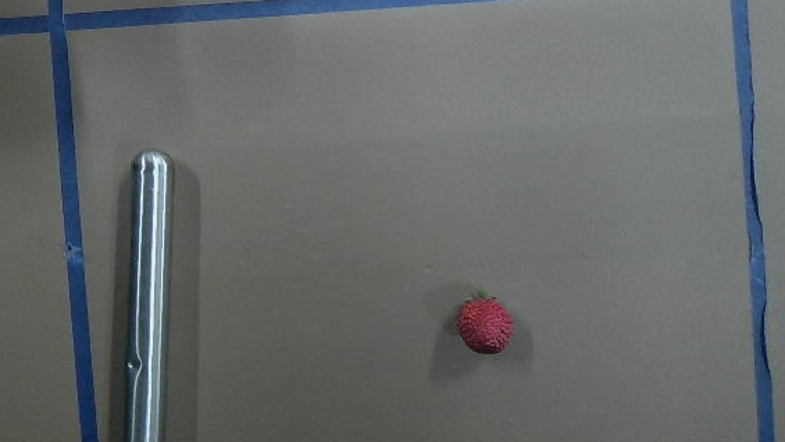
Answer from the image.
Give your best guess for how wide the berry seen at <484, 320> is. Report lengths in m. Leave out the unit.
0.03

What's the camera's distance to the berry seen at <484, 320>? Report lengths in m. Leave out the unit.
0.35

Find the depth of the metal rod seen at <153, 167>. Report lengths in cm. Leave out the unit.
36

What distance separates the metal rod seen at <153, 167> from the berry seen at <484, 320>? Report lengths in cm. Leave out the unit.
20

